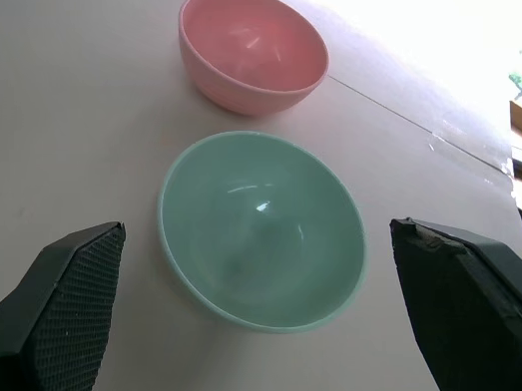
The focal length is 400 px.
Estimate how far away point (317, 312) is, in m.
0.216
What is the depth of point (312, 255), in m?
0.248
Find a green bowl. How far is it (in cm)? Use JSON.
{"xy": [260, 230], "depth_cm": 26.2}
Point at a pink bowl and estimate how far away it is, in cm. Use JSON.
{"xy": [253, 48], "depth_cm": 36.5}
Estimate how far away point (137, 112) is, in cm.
30.3
